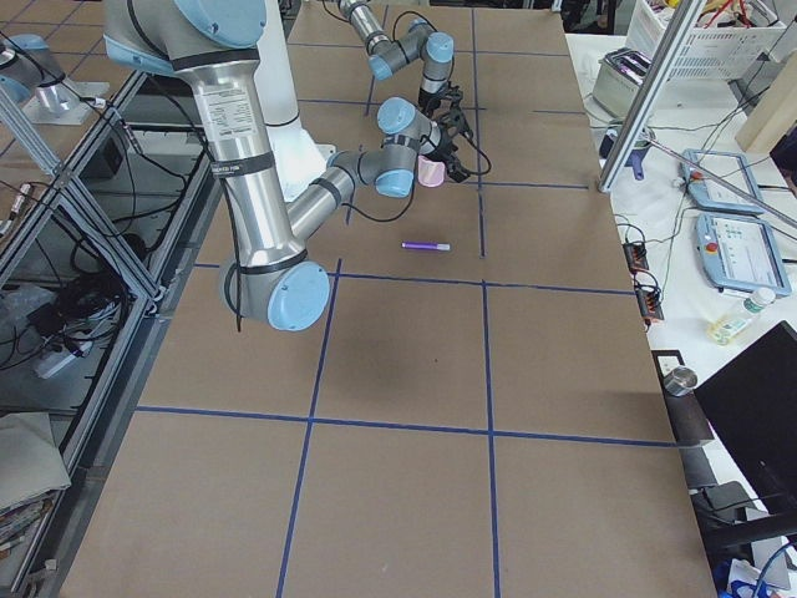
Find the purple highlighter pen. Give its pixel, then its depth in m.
(420, 246), 1.307 m
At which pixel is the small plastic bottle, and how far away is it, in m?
(729, 325), 1.192 m
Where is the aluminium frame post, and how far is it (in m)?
(685, 21), 1.015 m
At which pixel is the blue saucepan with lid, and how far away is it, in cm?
(640, 150), 164.0 cm
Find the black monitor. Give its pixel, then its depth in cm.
(750, 399), 85.2 cm
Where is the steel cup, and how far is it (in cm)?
(681, 381), 109.3 cm
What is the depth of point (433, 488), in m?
0.946
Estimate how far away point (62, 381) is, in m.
1.866
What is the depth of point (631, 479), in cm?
95.6
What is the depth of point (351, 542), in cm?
89.0
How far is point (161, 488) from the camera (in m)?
0.945
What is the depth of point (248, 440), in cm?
100.1
